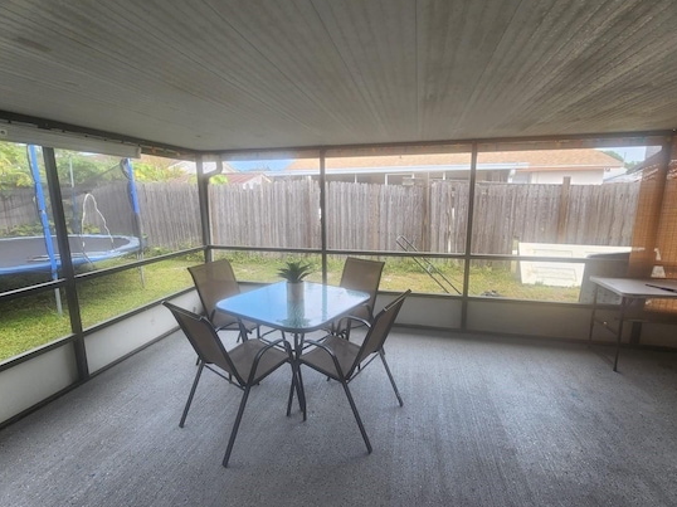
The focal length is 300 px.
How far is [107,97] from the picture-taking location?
1.91 m

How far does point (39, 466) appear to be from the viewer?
75.7 inches

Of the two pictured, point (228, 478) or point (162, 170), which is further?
point (162, 170)

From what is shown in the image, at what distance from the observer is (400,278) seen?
4.11 meters

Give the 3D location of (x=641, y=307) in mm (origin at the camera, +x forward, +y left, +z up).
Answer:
(3100, -3094, -545)

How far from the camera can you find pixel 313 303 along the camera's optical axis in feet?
8.45

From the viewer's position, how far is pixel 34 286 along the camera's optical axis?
243cm

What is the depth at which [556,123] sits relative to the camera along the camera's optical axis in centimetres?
261

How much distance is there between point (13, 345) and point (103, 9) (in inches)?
151

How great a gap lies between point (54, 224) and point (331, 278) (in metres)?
2.86

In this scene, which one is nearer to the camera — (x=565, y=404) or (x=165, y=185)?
(x=565, y=404)

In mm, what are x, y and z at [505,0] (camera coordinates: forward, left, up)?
(961, -547, 832)

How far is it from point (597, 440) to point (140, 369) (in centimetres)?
373

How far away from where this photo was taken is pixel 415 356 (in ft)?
10.3

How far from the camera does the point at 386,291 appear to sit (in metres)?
3.90

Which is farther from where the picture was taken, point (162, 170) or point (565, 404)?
point (162, 170)

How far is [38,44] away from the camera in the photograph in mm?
1216

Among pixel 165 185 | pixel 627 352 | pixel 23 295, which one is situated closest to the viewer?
pixel 23 295

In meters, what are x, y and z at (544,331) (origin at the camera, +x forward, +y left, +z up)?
(3.40, -2.29, -0.86)

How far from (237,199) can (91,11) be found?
11.1ft

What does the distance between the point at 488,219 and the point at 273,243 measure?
9.16 ft

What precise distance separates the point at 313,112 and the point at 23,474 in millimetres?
2960

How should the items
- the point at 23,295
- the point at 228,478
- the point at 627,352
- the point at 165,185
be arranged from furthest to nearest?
the point at 165,185 > the point at 627,352 > the point at 23,295 > the point at 228,478
